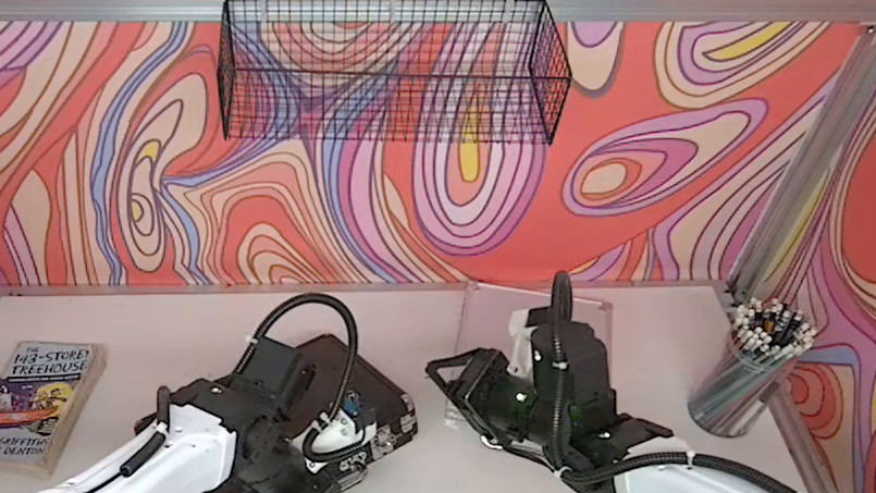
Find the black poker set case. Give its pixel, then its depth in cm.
(357, 411), 80.8 cm
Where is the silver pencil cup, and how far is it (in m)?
(766, 337), 0.929 m
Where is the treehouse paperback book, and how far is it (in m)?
(37, 401), 1.054 m
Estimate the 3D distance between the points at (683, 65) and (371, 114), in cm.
39.5
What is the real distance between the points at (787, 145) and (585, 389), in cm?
63.0
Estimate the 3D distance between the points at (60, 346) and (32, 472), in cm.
19.8
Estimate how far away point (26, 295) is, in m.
1.240
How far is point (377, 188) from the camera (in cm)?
113.2
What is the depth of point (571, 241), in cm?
120.3
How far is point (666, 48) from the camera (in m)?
0.983
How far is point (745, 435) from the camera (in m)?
1.052
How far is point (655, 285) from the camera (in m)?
1.257
